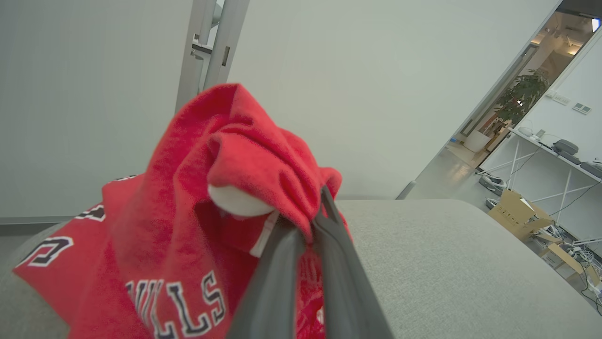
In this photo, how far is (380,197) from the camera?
1047 millimetres

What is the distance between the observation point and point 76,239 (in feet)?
0.49

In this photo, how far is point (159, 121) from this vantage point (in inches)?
17.25

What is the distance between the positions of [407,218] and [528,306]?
0.822ft

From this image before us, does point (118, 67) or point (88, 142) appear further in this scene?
point (88, 142)

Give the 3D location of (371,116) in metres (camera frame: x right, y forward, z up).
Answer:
(0.209, 0.676, 0.156)

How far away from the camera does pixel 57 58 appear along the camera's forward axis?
0.32m

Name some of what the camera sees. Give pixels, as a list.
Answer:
- red lettered jersey (188,188)

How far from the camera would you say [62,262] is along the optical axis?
139 mm

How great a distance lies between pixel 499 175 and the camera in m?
2.98

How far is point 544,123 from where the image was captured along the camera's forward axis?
102.56 inches

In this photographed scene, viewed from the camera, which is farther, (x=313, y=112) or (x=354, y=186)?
(x=354, y=186)

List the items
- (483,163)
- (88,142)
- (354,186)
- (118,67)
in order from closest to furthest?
1. (118,67)
2. (88,142)
3. (354,186)
4. (483,163)

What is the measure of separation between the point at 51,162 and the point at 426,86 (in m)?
0.92

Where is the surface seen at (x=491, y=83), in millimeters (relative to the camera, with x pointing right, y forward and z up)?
(710, 829, 319)

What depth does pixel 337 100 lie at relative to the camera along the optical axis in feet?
1.93

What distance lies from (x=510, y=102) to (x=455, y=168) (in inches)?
63.91

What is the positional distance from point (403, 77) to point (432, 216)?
37.7 cm
